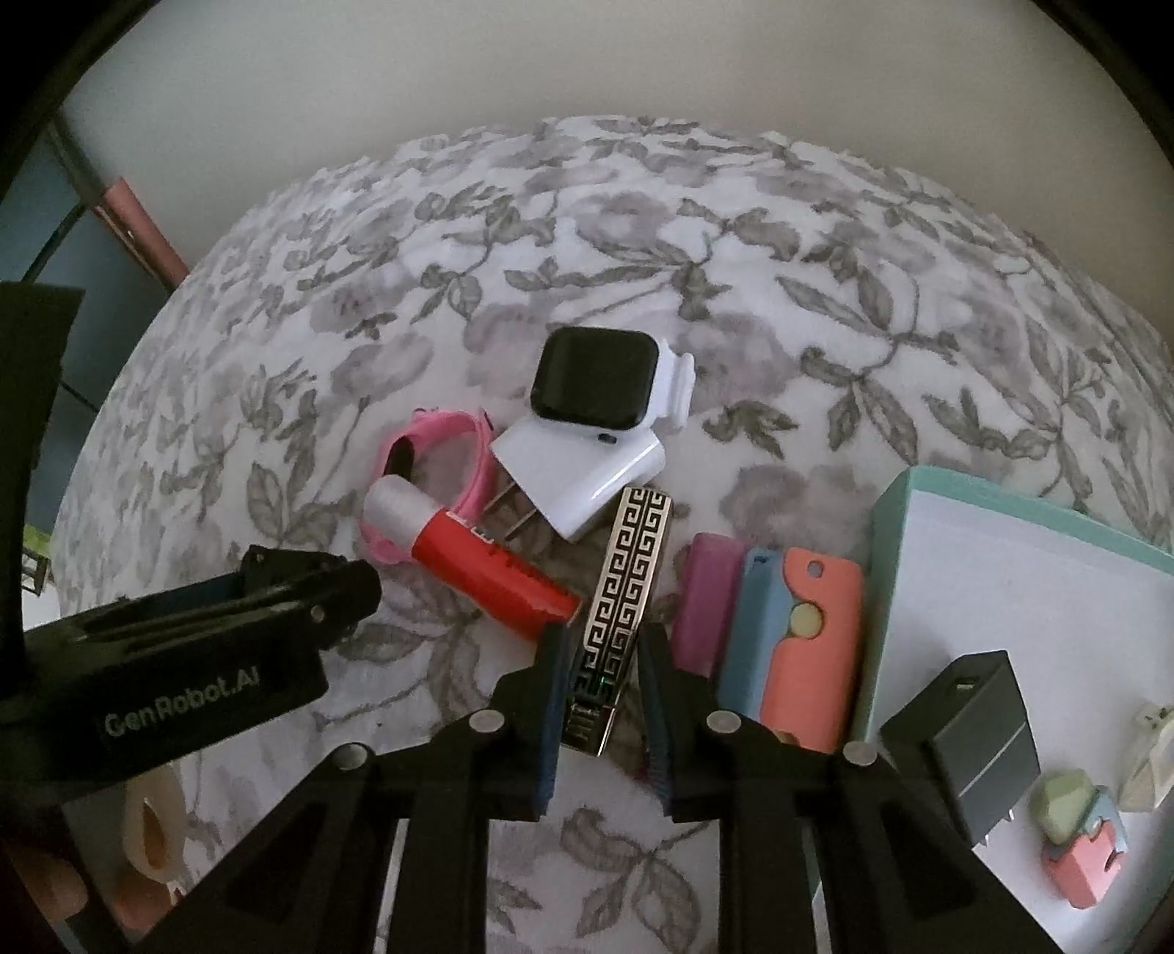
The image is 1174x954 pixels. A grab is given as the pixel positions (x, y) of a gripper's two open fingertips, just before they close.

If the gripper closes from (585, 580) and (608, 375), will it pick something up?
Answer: No

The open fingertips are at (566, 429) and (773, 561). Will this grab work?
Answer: No

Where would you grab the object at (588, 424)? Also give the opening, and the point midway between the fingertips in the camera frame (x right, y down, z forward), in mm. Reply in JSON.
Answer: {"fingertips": [[524, 404], [703, 523]], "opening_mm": 77, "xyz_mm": [3, -19, 145]}

